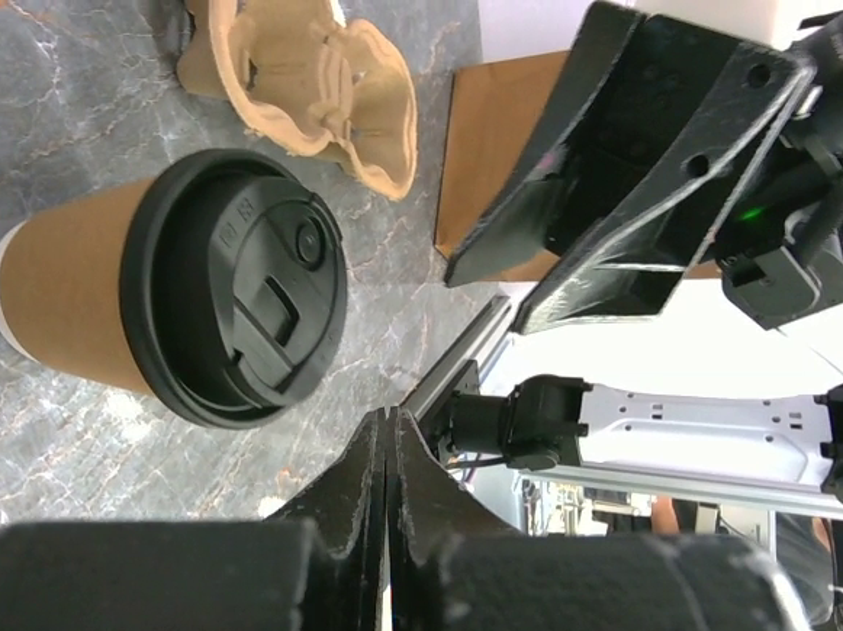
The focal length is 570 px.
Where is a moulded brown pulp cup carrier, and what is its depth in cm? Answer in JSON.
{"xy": [321, 86], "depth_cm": 31.5}
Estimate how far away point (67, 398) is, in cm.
22.9
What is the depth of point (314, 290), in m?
0.190
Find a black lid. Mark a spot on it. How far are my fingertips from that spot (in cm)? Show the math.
Where the fingertips would meet: pixel (386, 421), depth ≈ 14.9 cm
Black lid: pixel (234, 264), depth ≈ 15.3 cm
Forward = object depth - fingertip depth = 15.3 - 14.9 = 0.4 cm
Right of the fingertips ≈ -4.1 cm
Down from the fingertips ≈ -4.2 cm
Distance = √(forward² + right² + down²) = √(0.4² + (-4.1)² + (-4.2)²) = 5.9 cm
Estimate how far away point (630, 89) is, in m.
0.219
